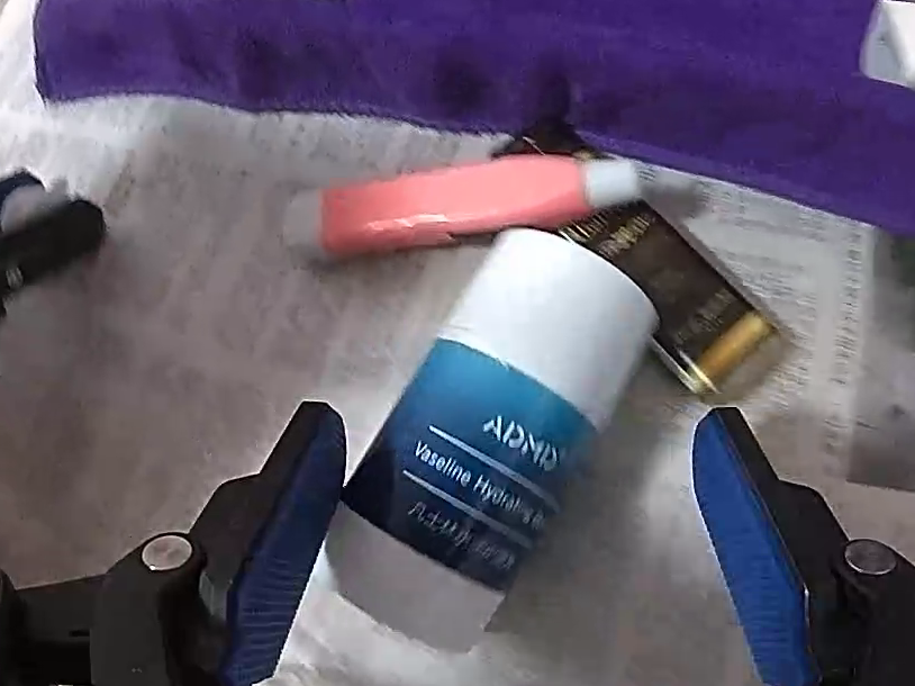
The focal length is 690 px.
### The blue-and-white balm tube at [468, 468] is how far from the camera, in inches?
Around 4.1 in

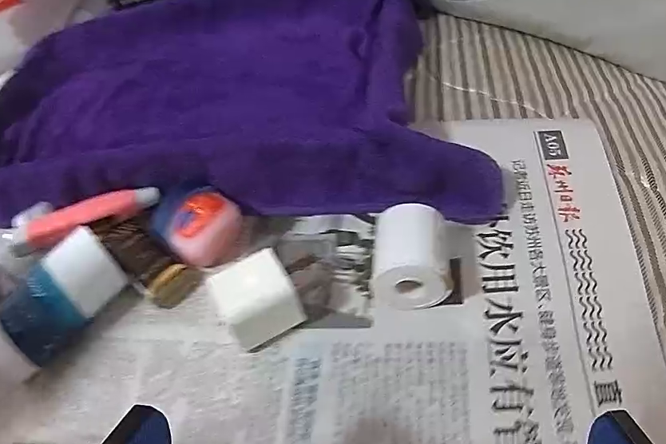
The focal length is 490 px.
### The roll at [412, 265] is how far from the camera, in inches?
Around 6.9 in

